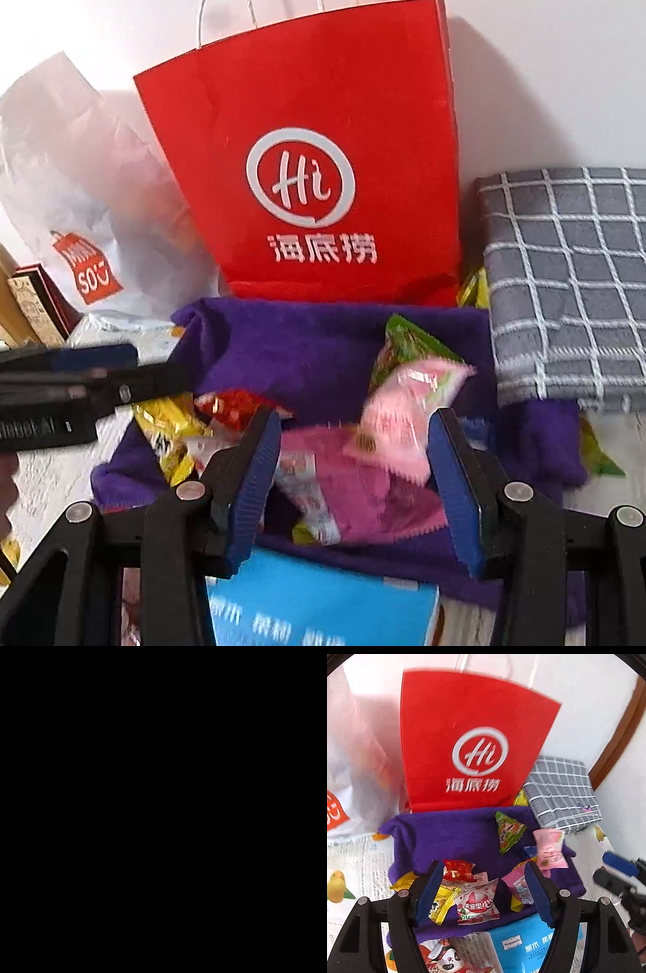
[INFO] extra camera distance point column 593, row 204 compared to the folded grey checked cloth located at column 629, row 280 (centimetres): 3.9
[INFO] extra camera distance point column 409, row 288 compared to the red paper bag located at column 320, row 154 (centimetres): 7.1
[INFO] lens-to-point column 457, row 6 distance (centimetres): 23.1
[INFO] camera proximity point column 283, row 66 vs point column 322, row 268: point column 283, row 66
